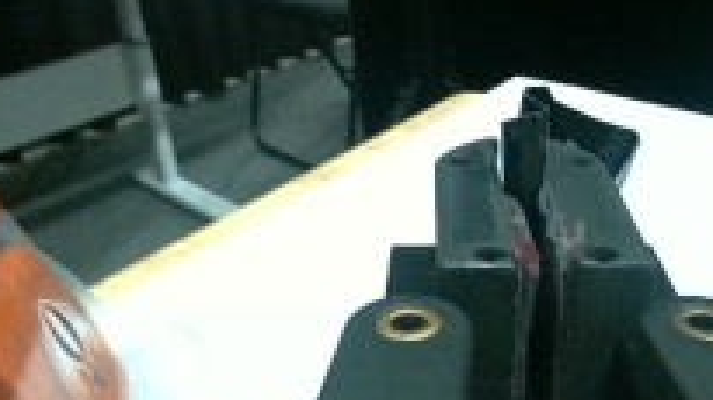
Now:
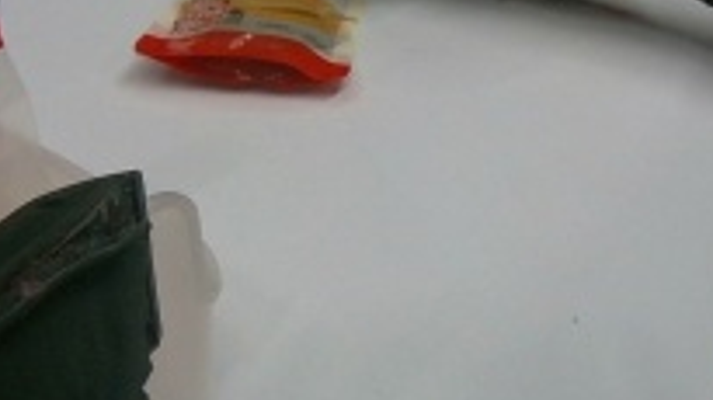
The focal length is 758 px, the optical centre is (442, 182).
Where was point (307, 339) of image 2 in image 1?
out of view
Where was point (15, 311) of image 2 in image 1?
on the gripper
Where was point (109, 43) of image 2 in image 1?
hidden
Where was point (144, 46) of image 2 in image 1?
hidden
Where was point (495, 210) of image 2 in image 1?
out of view
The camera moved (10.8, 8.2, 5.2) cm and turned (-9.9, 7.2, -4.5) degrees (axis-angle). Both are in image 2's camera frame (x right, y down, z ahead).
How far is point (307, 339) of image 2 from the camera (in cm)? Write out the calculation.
In image 1: out of view, so can't triangulate
Depth ≈ 22.4 cm
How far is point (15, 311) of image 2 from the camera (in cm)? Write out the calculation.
In image 1: it moves with the camera, so can't triangulate
Depth ≈ 6.5 cm
